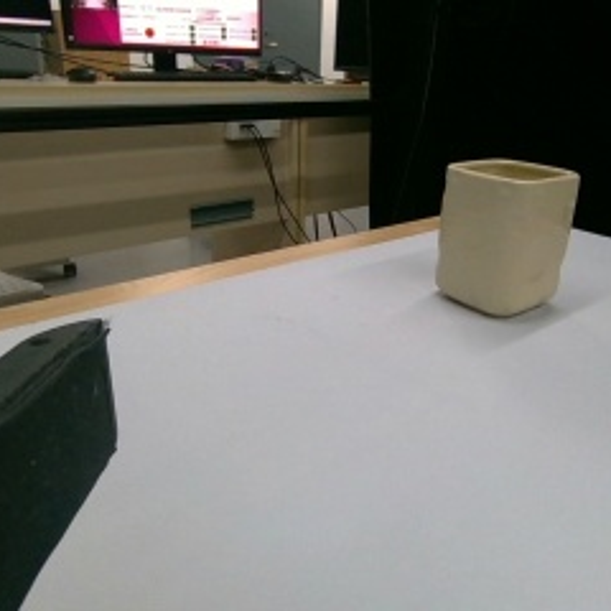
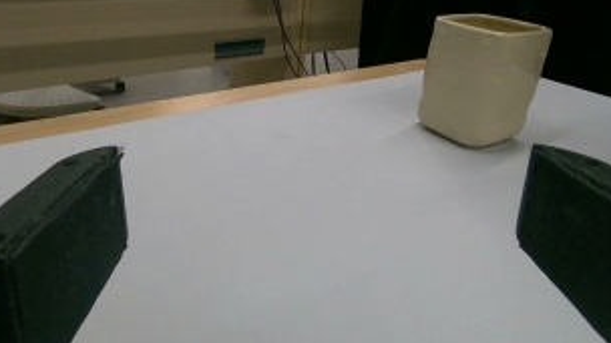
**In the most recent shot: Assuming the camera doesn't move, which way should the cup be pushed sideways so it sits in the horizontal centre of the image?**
Left

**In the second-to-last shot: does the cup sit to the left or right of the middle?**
Right

